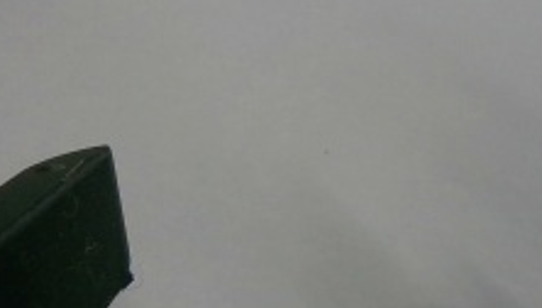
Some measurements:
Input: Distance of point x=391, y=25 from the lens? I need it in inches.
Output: Maybe 7.8 inches.
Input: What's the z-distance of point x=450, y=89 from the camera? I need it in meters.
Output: Close to 0.173 meters.
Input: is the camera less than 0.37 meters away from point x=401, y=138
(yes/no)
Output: Yes
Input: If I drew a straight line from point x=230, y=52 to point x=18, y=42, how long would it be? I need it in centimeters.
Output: It comes to 9.7 centimeters.
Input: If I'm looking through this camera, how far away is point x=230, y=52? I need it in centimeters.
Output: 20.9 centimeters or so.
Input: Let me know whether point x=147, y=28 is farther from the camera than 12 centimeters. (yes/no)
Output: Yes
